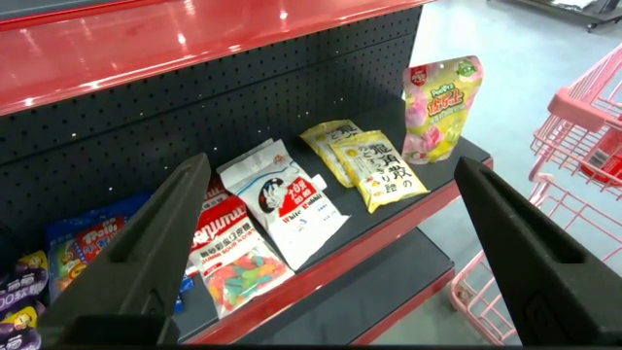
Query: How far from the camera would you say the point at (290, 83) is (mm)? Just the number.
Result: 639
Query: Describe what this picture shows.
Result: A gripper with two dark fingers faces a black store shelf with red edges that holds colorful snack and candy bags, with a pink shopping cart off to the right.
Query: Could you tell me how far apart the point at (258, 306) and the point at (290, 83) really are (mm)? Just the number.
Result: 425
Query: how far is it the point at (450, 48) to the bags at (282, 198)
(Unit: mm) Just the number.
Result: 2388
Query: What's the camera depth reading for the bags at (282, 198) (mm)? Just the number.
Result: 558
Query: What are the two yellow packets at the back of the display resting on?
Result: A black shelf
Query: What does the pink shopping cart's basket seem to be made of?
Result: Wire, probably coated metal
